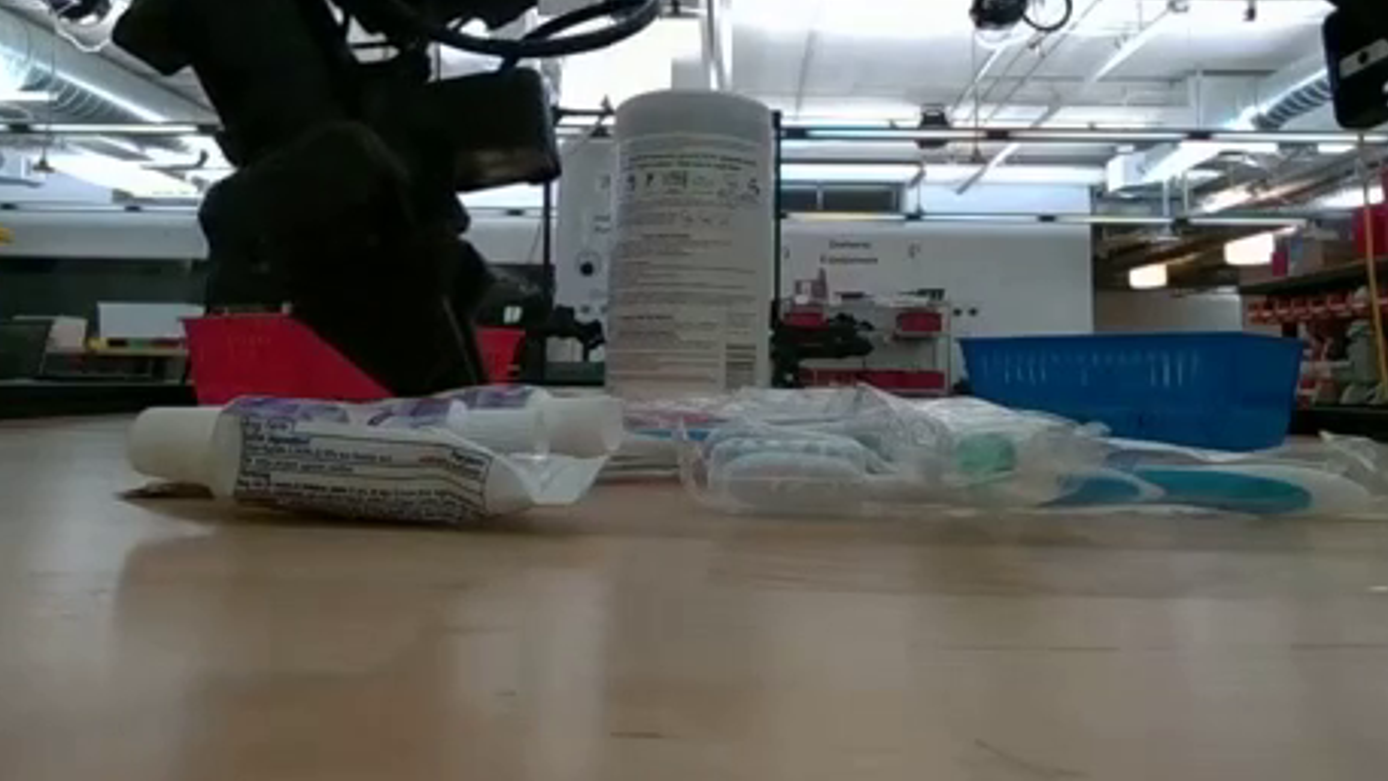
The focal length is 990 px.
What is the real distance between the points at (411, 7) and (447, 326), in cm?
12.6
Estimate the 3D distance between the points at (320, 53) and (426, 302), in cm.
10.5
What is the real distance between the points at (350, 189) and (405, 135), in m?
0.076
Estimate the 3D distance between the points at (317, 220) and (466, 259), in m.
0.170
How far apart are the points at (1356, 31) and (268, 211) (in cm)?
46.7
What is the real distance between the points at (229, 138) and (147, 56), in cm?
6.5
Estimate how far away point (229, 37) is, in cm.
36.0
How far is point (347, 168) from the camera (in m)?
0.284
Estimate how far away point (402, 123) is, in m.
0.357
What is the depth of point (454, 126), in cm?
35.9
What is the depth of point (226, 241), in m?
0.279
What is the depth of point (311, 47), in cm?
36.6
